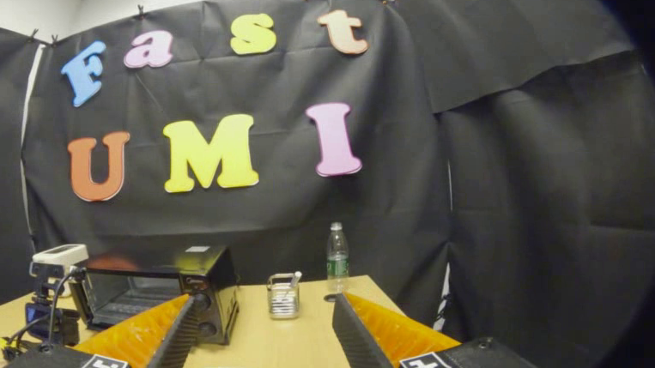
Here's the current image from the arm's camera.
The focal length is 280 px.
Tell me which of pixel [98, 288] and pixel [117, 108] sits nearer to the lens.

pixel [98, 288]

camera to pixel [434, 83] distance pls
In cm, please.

99.8

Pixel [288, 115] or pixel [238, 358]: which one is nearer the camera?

pixel [238, 358]

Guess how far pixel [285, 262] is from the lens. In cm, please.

93.3

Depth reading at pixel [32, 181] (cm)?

72.2

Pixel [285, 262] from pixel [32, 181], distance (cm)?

127.4

